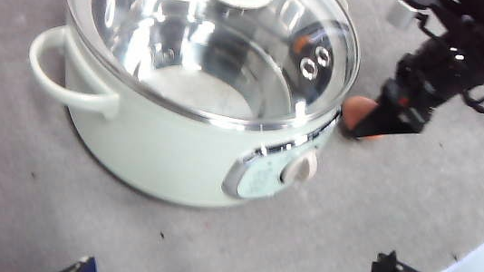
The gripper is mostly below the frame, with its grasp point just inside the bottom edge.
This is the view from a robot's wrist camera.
the pot at column 208, row 83 vertical offset from gripper line, gripper frame ... up by 17 millimeters
fingertip-to-lid at column 272, row 65 distance ... 355 millimeters
the pot at column 208, row 83 left-right relation to gripper ... left
